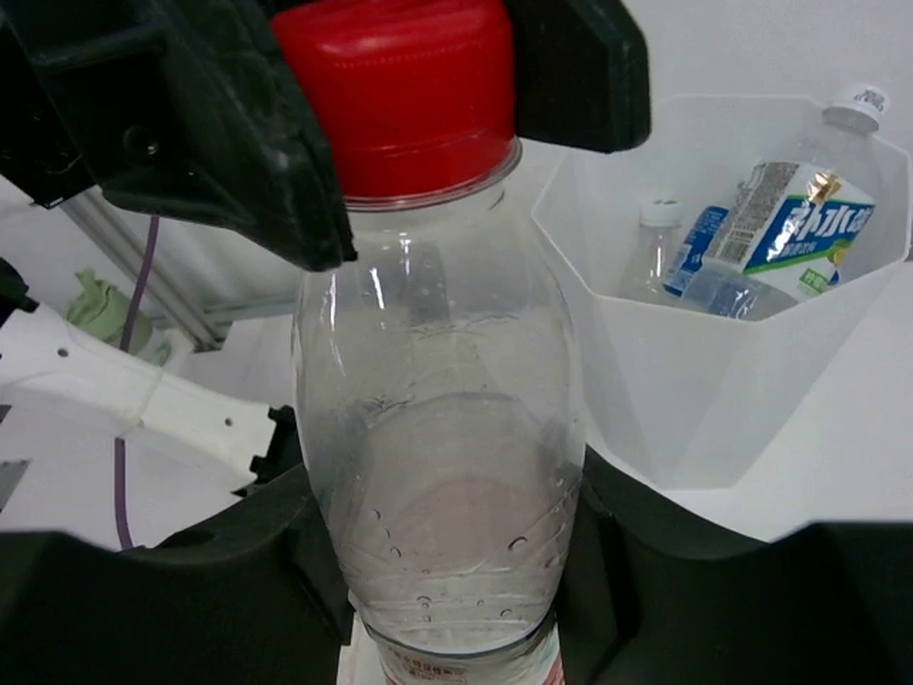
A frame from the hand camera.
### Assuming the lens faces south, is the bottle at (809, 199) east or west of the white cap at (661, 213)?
west

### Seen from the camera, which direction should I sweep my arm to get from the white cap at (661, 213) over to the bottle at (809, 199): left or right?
right

